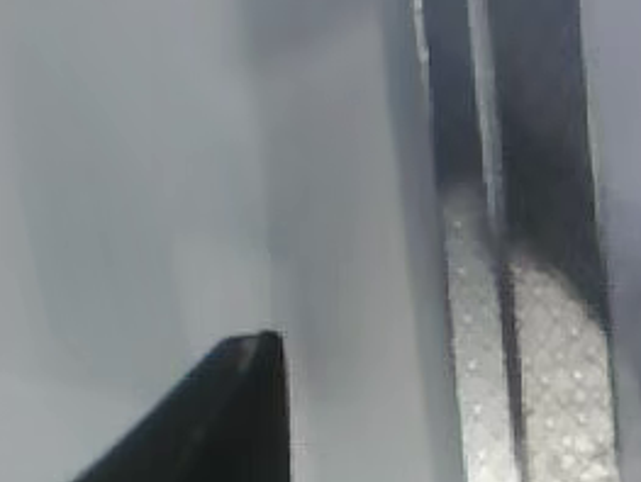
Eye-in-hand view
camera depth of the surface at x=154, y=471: 0.094 meters
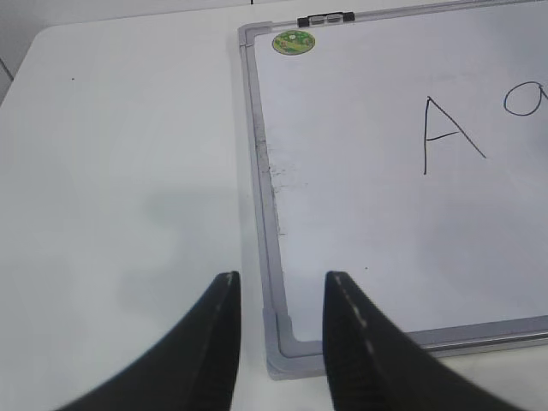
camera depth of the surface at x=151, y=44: 0.556 meters
